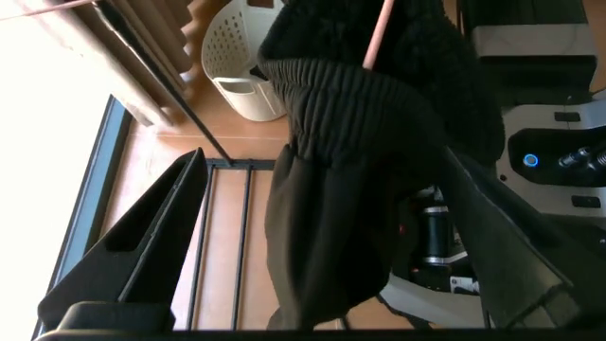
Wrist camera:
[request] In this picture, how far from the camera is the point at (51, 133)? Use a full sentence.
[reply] The camera's distance to the point at (51, 133) comes out to 118.6 cm.
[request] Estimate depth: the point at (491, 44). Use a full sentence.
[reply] The distance from the camera to the point at (491, 44) is 40.3 cm.
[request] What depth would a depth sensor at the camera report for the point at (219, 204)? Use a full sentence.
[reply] The z-distance from the camera to the point at (219, 204) is 129.3 cm.
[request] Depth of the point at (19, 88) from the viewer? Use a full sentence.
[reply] From where the picture was taken, the point at (19, 88) is about 112.3 cm away.
